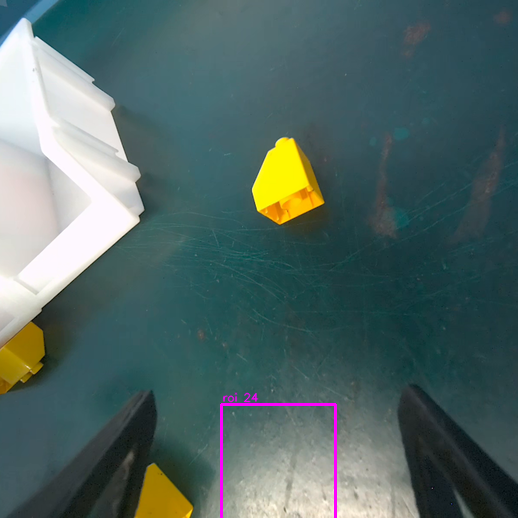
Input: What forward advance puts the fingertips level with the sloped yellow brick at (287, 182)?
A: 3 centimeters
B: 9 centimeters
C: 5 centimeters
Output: B: 9 centimeters
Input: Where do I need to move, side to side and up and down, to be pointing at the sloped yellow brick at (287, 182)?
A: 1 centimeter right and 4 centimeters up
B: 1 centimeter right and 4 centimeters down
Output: A: 1 centimeter right and 4 centimeters up
